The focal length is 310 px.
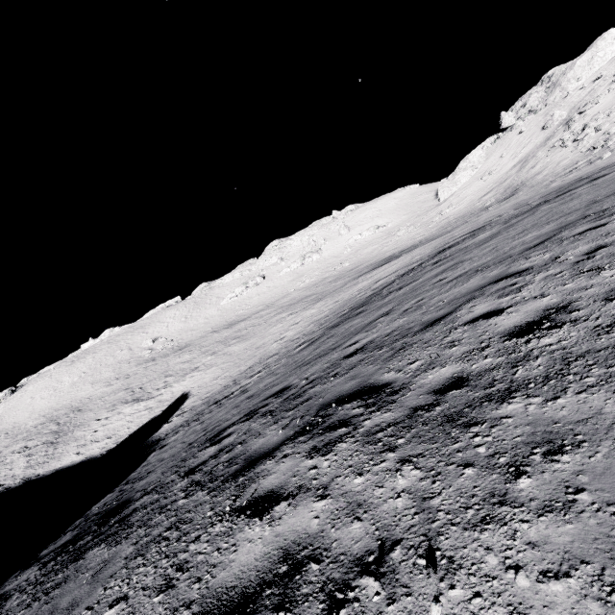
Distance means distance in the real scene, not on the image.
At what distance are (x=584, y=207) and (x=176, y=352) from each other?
2215 inches

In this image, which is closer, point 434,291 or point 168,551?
point 168,551

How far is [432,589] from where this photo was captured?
153 cm

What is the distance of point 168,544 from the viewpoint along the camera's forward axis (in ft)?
10.6

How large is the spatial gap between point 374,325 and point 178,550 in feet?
24.0

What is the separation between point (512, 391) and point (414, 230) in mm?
60366

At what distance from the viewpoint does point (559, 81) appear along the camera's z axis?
51.7 meters

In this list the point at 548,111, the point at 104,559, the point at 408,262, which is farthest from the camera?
the point at 548,111

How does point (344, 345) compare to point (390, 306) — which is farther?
point (390, 306)

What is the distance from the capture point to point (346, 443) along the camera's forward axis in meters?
3.30

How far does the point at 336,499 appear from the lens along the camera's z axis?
254 cm

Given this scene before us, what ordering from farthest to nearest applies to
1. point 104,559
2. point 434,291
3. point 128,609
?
point 434,291 → point 104,559 → point 128,609

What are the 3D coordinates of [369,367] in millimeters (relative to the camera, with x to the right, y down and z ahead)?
(1094, 1060, 5426)

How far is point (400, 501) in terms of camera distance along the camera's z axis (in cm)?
217

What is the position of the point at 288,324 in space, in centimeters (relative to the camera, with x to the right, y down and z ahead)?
(-206, 185, 3378)

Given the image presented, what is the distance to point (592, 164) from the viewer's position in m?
29.7

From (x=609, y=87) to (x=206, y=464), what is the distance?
62.6 m

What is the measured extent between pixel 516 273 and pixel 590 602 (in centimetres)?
602

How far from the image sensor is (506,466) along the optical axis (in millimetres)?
2004

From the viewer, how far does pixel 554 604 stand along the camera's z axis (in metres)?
1.25

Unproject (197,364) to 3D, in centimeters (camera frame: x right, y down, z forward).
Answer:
(-1427, 741, 3988)

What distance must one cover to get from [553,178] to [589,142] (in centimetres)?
705

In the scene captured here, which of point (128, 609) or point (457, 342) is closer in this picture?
point (128, 609)
